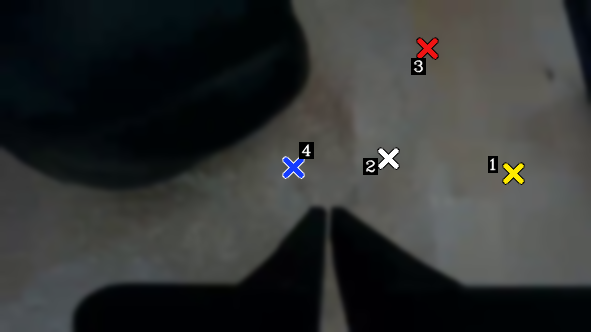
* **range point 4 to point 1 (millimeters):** 141
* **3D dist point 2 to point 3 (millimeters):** 87
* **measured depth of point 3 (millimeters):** 206
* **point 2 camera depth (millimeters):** 185
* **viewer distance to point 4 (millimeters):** 179
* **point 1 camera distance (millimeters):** 189
